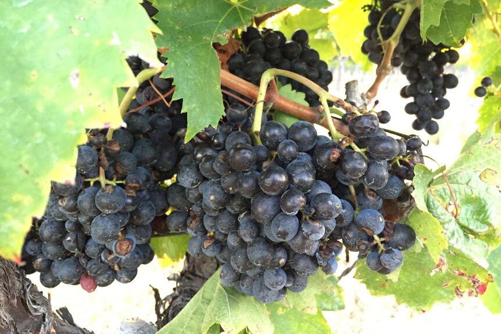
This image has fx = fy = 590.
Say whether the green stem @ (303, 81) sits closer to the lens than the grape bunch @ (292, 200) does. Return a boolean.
False
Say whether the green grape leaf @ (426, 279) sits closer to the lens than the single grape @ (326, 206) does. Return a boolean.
False
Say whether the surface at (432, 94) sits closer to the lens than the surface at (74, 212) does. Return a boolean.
False
